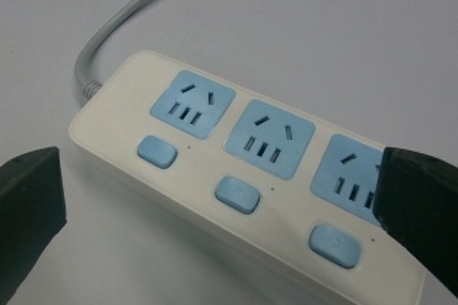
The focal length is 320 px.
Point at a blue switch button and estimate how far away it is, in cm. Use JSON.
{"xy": [334, 244], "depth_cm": 12.1}
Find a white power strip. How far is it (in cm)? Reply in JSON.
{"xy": [263, 172], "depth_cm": 14.0}
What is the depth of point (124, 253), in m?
0.154
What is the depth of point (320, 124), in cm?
15.1
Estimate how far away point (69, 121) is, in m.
0.198
